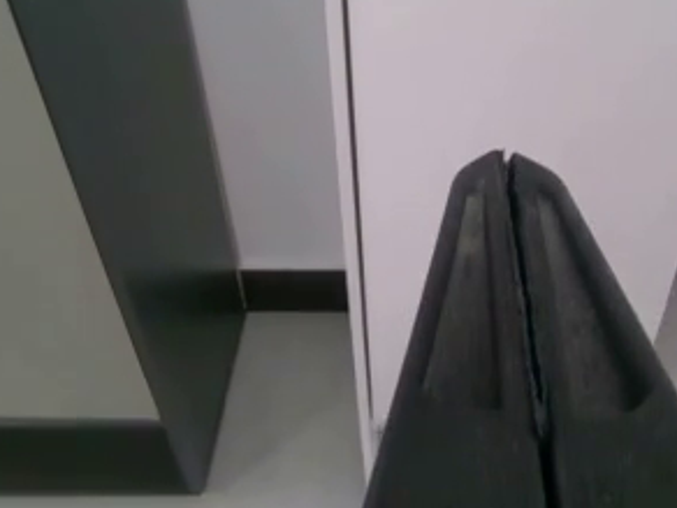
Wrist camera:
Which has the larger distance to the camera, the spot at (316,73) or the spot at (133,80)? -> the spot at (316,73)
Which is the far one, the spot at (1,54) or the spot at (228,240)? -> the spot at (228,240)
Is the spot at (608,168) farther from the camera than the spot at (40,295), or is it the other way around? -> the spot at (40,295)
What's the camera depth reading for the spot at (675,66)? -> 45.2 cm
